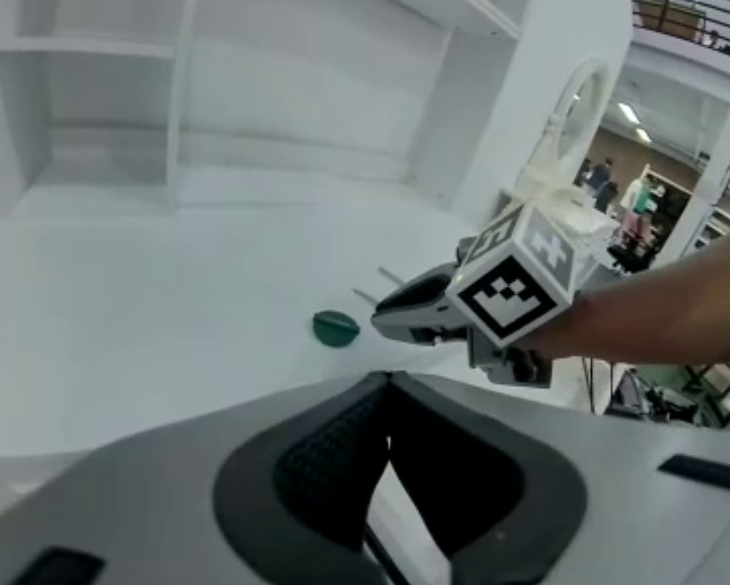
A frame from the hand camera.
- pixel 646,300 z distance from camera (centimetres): 18.4
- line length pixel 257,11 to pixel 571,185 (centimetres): 207.2
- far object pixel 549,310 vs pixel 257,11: pixel 257,11
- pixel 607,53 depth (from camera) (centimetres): 115.0
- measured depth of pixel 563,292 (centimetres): 18.6
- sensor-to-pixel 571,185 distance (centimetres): 172.0
